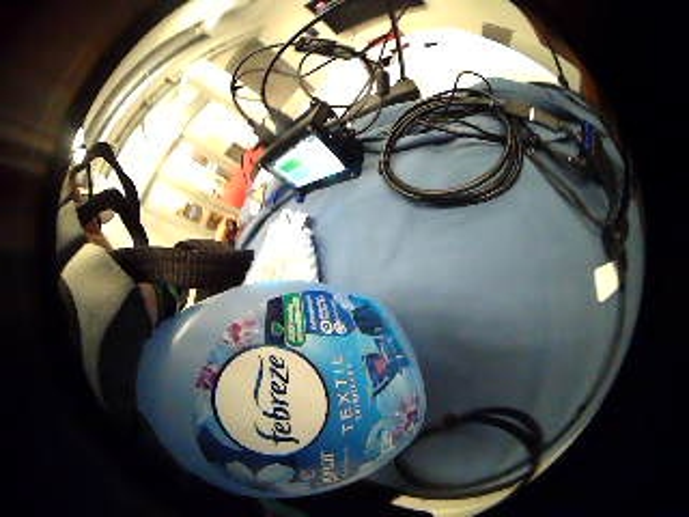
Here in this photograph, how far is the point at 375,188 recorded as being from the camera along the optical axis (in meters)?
0.200

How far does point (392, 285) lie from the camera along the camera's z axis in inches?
5.83

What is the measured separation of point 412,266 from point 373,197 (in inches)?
3.97

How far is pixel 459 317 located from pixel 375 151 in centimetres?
23.8

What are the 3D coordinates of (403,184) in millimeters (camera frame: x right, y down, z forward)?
(56, -68, 158)

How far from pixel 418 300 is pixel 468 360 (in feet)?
0.216

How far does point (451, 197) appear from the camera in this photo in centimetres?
12.6

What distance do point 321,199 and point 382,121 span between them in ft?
0.596

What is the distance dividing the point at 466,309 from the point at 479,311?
11 mm

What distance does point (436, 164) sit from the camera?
0.524 ft

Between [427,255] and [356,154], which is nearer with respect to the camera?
[427,255]

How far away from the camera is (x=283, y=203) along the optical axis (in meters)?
0.331

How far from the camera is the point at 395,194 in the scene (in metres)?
0.180

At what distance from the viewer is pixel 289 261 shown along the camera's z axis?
8.41 inches

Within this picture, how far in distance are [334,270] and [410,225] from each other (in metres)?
0.101

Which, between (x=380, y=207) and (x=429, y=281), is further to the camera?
(x=380, y=207)

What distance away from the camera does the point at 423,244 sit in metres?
0.144

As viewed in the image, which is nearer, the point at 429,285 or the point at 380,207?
the point at 429,285

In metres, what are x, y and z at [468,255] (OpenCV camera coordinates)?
(0.099, 0.005, 0.117)

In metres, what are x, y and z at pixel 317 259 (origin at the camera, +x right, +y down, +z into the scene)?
(-0.043, 0.014, 0.218)

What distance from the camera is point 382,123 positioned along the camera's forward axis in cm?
23.9
